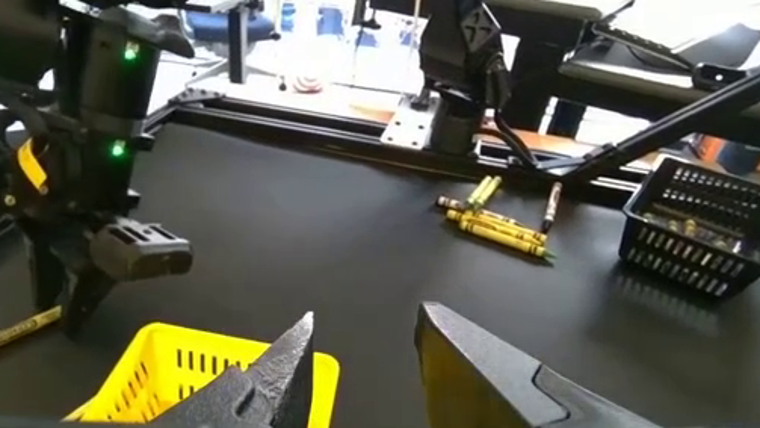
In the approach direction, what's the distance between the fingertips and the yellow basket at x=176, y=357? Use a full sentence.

In the pointing direction, the distance still to close between the jaws and the yellow basket is 14.5 cm.

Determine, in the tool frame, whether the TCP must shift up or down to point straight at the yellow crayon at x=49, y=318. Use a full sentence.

In the end effector's frame, the vertical direction toward the yellow crayon at x=49, y=318 is down.

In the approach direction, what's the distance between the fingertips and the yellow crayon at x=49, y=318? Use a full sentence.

In the pointing direction, the distance still to close between the jaws and the yellow crayon at x=49, y=318 is 21.1 cm.

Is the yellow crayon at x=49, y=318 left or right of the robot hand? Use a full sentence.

Horizontally, the yellow crayon at x=49, y=318 is offset from the gripper to the left.

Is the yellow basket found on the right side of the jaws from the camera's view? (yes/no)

no

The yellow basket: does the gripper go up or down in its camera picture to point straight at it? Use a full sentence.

In my own camera frame, to point at the yellow basket I have to go down.

